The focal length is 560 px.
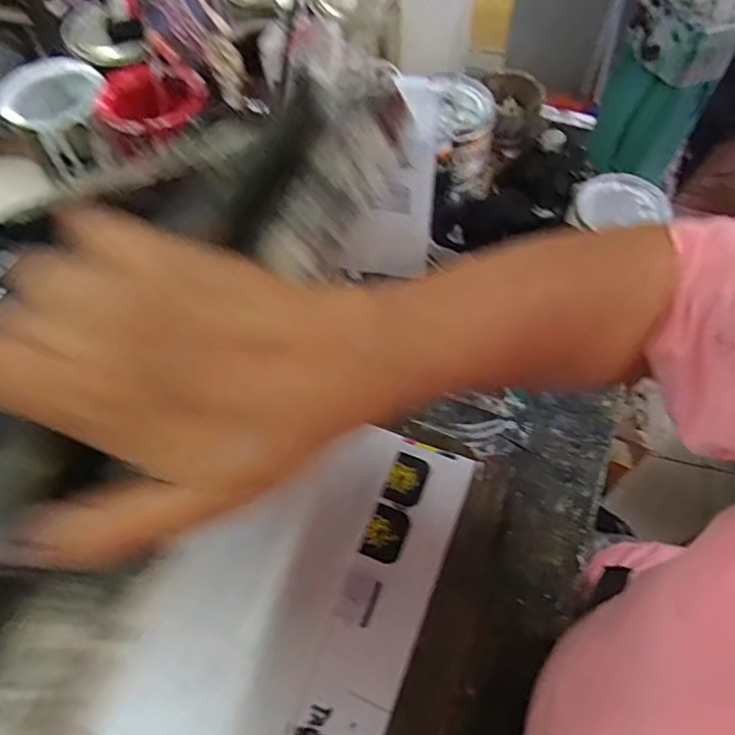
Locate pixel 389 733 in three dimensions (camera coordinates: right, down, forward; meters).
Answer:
(0.017, 0.282, 0.432)

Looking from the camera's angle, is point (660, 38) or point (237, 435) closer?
point (237, 435)

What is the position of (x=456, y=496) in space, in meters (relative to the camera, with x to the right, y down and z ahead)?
(0.082, 0.120, 0.522)

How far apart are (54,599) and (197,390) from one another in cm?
8.1

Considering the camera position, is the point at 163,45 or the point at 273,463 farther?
the point at 163,45

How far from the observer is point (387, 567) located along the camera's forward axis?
0.492 m

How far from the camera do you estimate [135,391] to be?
7.04 inches

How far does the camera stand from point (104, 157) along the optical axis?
25.37 inches

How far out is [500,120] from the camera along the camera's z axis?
0.670 meters

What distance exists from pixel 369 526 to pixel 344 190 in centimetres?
31.9

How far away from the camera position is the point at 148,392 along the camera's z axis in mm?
180

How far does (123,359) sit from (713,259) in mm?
279

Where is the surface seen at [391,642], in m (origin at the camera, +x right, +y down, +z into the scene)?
(0.020, 0.227, 0.463)

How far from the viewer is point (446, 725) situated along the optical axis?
43.5 centimetres

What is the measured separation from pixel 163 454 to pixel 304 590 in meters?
0.334

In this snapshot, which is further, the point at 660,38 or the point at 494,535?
the point at 660,38

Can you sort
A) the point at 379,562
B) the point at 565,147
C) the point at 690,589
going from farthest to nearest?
the point at 565,147 > the point at 379,562 > the point at 690,589

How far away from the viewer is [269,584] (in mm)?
472

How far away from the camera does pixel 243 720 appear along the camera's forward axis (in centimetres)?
43.5

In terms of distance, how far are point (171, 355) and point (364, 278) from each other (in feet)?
1.516

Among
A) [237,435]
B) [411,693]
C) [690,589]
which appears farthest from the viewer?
[411,693]

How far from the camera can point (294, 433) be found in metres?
0.199

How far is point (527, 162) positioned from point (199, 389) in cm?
64.7
